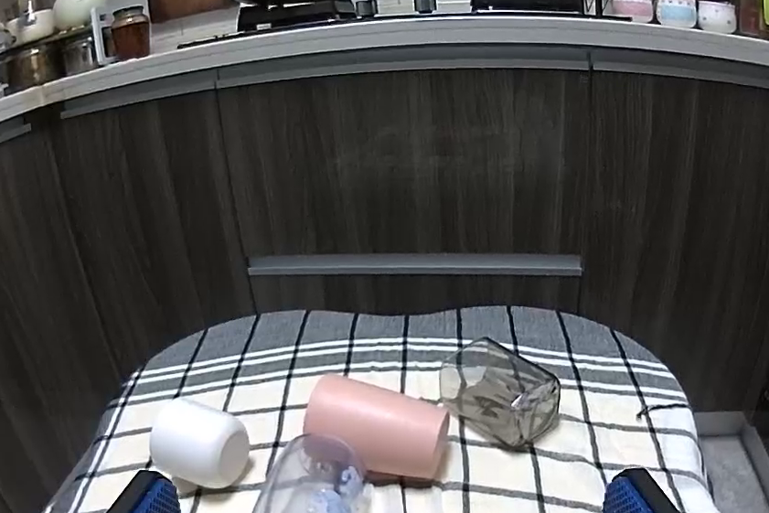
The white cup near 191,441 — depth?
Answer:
About 42 centimetres.
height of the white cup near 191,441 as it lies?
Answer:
About 7 centimetres.
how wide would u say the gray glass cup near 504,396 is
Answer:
About 7 centimetres.
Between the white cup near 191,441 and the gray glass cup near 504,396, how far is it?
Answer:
About 26 centimetres.
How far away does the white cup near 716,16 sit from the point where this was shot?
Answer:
About 87 centimetres.
